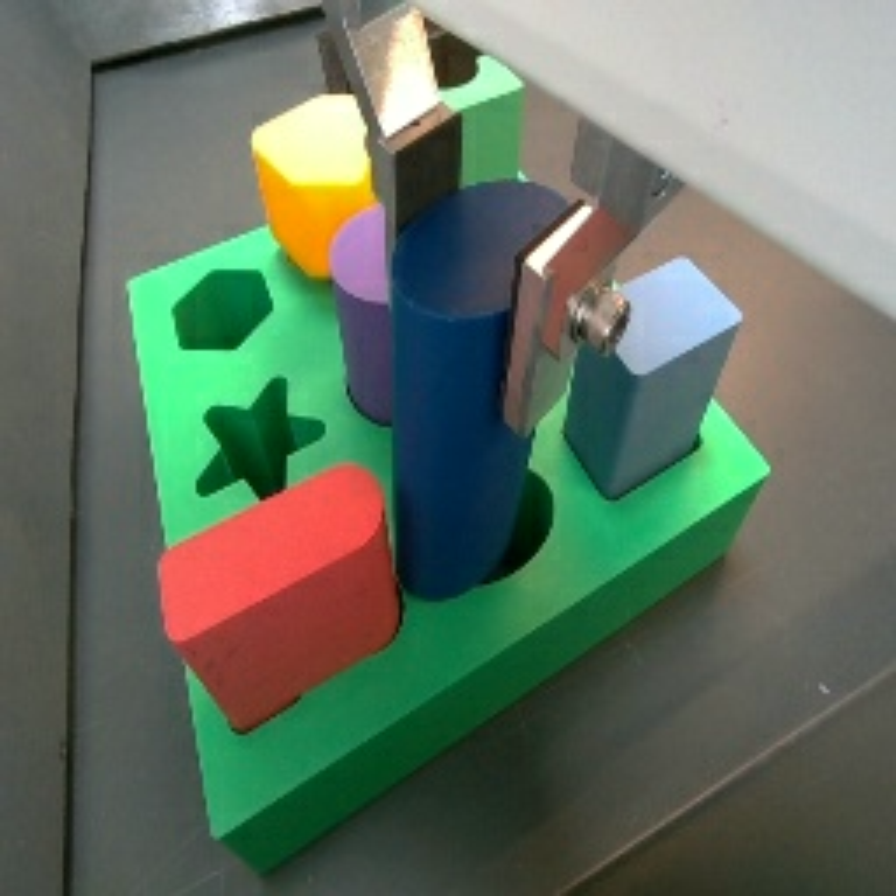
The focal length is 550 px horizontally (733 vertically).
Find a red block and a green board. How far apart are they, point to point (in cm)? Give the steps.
Red block: pixel (295, 589), depth ~ 15.1 cm
Green board: pixel (274, 789), depth ~ 17.2 cm
Difference in the image plane ~ 5.3 cm
Depth difference = 17.2 - 15.1 = 2.1 cm
Total distance = sqrt(difference in the image plane**2 + depth difference**2) = sqrt(5.3**2 + 2.1**2) = 5.7 cm
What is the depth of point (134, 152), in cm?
46.1
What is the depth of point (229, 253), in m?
0.305
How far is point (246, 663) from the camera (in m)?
0.161
